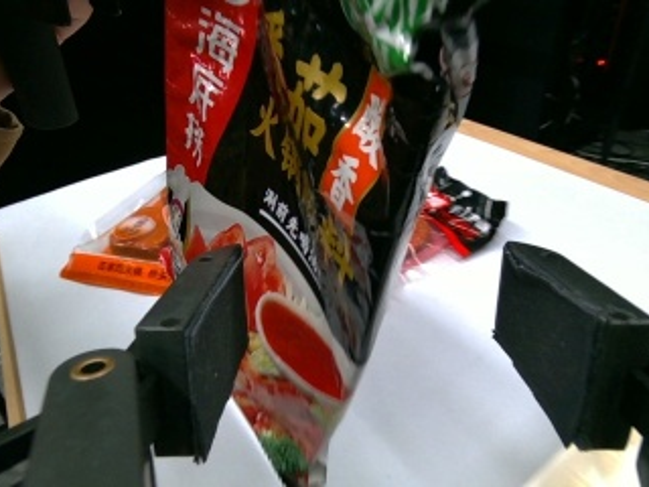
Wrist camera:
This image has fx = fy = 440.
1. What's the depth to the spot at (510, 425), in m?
Estimated at 0.24 metres.
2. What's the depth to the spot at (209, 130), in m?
Estimated at 0.16 metres.
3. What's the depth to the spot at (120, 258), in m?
Estimated at 0.38 metres.
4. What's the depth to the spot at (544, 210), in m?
Estimated at 0.40 metres.
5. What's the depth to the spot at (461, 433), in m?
Estimated at 0.24 metres.
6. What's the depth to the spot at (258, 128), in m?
Estimated at 0.14 metres.
